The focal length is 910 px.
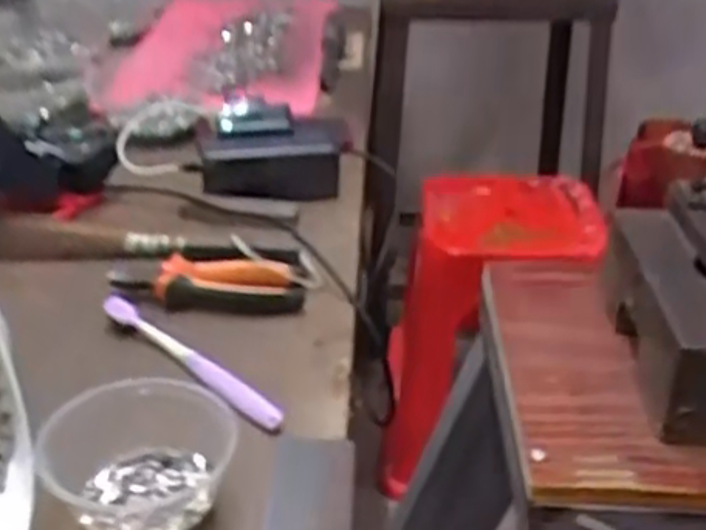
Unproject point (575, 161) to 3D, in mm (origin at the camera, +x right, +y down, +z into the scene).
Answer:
(507, -236, 2102)

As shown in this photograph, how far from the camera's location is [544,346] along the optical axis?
28.84 inches

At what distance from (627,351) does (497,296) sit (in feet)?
0.39

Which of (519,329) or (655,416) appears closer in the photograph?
(655,416)

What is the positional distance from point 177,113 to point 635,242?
0.50m

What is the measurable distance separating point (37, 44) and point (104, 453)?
76.5 centimetres

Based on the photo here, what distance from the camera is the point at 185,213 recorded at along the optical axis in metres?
0.85

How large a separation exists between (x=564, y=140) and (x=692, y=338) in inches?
57.53

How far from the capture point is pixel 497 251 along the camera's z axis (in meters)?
1.46

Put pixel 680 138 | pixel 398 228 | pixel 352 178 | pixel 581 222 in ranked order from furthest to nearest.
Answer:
pixel 398 228, pixel 680 138, pixel 581 222, pixel 352 178

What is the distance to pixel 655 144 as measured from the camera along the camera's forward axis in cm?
198.5

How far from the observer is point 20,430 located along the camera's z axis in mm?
531

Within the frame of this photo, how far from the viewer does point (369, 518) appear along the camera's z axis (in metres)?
1.44

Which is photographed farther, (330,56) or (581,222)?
(581,222)

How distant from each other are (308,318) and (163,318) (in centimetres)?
11.1

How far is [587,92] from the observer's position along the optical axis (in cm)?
200.2

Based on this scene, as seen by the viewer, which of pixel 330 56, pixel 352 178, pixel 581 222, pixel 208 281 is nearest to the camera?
pixel 208 281

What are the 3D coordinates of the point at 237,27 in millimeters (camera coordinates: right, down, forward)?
(-162, -334, 1269)

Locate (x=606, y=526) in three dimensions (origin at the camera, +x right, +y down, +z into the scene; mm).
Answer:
(167, 172, 607)

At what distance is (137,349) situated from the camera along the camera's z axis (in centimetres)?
68.0

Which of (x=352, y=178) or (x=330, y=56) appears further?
(x=330, y=56)

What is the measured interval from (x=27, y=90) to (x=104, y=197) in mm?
288

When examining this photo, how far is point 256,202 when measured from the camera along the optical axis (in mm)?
818
